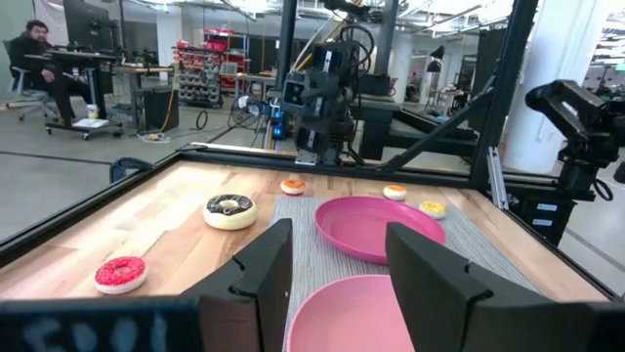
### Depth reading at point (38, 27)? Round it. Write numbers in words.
three hundred two centimetres

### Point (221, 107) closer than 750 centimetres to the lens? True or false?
true

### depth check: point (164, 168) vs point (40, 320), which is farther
point (164, 168)

